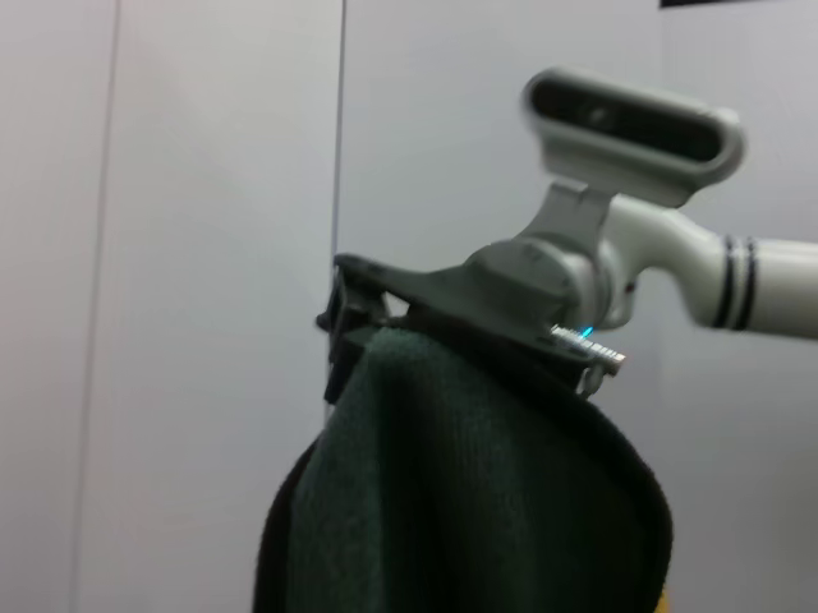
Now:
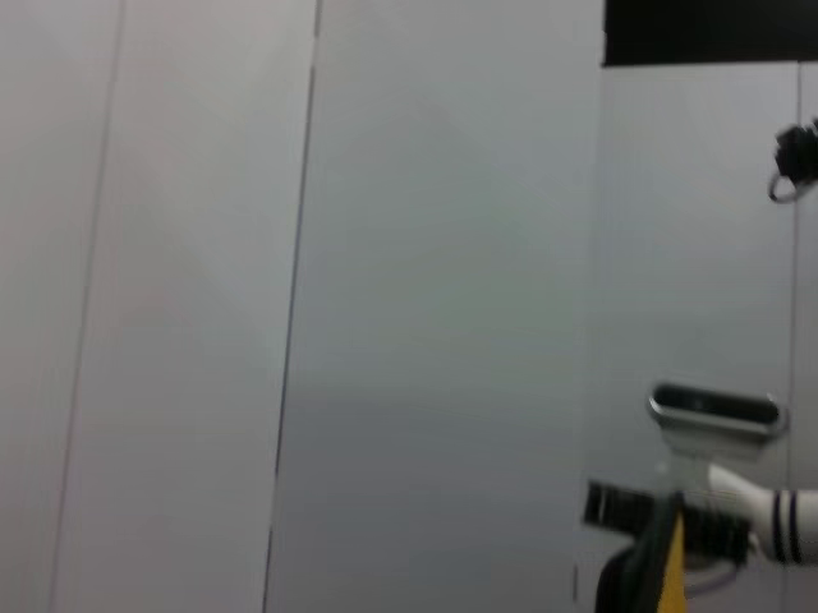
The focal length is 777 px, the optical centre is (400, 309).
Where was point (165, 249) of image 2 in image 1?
[200, 133]
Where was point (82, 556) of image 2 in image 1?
[115, 459]
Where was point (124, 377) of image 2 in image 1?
[158, 266]
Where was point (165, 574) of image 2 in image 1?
[212, 495]
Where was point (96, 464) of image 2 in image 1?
[129, 358]
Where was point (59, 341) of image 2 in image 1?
[81, 212]
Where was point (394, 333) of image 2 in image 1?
[456, 254]
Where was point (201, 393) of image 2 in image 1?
[246, 302]
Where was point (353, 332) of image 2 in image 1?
[411, 254]
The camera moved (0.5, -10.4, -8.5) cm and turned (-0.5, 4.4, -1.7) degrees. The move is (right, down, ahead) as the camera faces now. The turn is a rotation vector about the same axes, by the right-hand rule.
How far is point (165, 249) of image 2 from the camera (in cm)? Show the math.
Same point in image 1: (200, 133)
Lens distortion: small
With the camera's turn undone = (200, 133) rotated by (0.5, -4.4, 1.7) degrees = (140, 115)
Parallax in y = 115 - 249 = -134 px
Pixels from centre = 115 - 309 = -194 px
Depth = (focal length × move down - pixels from centre × move ahead) / parallax = (777 × (-10.4) - (-194) × (-8.5)) / (-134) = (-8080.8 - 1649) / (-134) = -9729.8 / (-134) = 72.6 cm
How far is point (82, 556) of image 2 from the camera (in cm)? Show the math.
Same point in image 1: (115, 459)
Lens distortion: small
With the camera's turn undone = (115, 459) rotated by (0.5, -4.4, 1.7) degrees = (41, 447)
Parallax in y = 447 - 556 = -109 px
Pixels from centre = 447 - 309 = 138 px
Depth = (focal length × move down - pixels from centre × move ahead) / parallax = (777 × (-10.4) - 138 × (-8.5)) / (-109) = (-8080.8 - (-1173)) / (-109) = -6907.8 / (-109) = 63.4 cm
